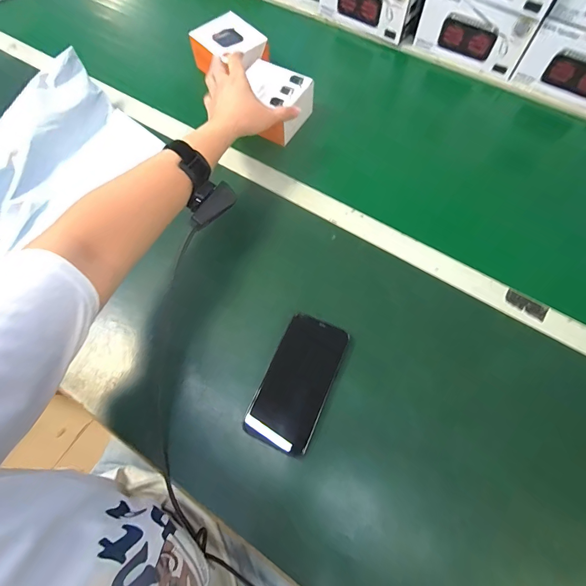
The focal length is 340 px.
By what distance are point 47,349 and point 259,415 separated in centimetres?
22.8

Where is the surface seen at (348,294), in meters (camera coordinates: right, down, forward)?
(0.075, 0.003, 0.466)

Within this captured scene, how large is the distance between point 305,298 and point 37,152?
468 mm

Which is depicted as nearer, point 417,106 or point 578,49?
point 578,49

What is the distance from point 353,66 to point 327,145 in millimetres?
190

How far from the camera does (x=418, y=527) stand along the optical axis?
0.36 metres

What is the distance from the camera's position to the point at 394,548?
34.9 cm

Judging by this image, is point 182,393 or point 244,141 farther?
point 244,141

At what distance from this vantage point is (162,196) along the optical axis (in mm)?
389

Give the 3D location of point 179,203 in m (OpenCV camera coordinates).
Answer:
(-0.137, -0.108, 0.414)

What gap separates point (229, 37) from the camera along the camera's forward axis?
2.040 ft

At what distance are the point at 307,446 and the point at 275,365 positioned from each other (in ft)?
0.33

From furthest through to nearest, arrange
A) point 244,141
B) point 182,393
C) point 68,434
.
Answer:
point 68,434
point 244,141
point 182,393

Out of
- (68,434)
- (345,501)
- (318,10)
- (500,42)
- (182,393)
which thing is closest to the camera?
(345,501)

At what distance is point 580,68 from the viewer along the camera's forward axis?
56.0 cm

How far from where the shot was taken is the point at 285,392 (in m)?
0.41

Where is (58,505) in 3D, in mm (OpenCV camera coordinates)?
(-163, 147, 238)

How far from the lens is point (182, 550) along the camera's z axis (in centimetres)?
31.6

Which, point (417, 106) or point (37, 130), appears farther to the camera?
point (417, 106)

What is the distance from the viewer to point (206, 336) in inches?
17.86

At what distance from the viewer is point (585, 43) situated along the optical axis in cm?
53.3

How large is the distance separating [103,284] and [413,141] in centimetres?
76.3

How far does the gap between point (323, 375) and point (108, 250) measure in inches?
10.81
